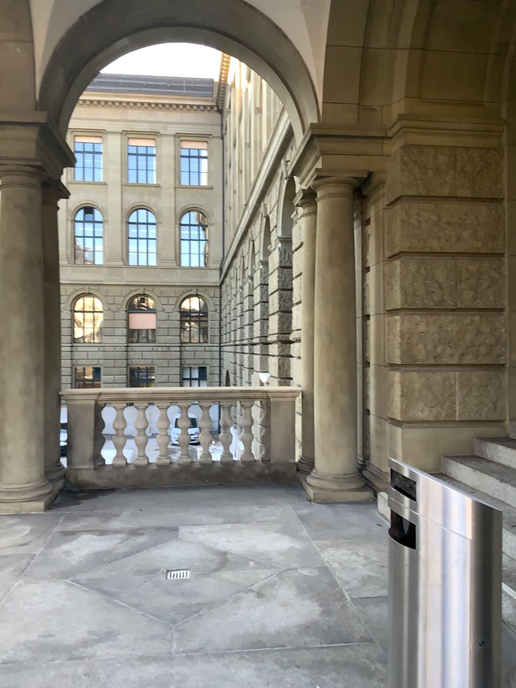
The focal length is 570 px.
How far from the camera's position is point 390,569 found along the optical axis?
11.8 feet

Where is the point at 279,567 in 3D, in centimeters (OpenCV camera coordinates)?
(15, 149, 369)

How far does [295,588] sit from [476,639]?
1.70 m

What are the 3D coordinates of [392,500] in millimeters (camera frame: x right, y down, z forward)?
(983, 1186, 4141)

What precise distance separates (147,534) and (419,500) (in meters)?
3.00

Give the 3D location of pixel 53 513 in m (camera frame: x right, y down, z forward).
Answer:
(-1.75, 1.52, 4.90)

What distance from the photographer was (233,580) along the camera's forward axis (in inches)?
137

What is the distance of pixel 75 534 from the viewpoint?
433 cm

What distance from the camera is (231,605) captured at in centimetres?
317

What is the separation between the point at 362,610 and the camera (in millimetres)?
3098

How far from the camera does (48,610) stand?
3.10 m

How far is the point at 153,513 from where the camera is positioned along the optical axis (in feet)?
16.1

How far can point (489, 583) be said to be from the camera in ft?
5.92

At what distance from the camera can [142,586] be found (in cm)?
341
